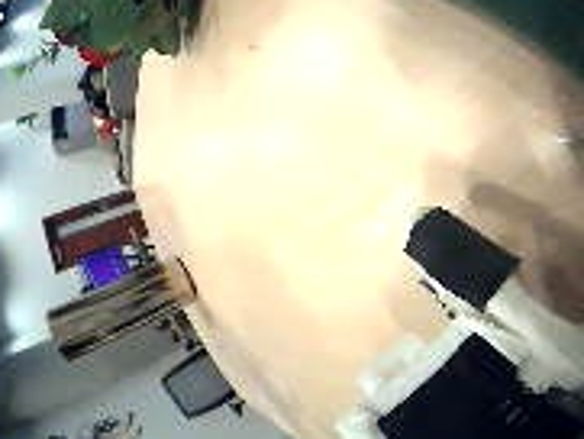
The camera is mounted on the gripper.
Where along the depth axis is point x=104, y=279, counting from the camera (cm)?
167 cm
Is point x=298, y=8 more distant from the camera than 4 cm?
yes
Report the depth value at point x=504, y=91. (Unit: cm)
5 cm
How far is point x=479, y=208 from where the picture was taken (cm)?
7 cm
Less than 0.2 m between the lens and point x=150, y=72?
no
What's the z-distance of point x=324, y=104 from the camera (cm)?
10 cm
